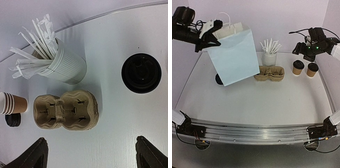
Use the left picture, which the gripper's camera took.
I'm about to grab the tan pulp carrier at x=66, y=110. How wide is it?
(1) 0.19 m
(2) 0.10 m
2

